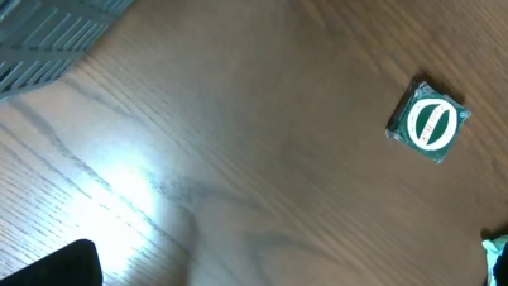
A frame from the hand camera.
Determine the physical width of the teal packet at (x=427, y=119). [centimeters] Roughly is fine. 7 cm.
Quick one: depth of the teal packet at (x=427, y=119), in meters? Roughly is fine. 0.41 m.
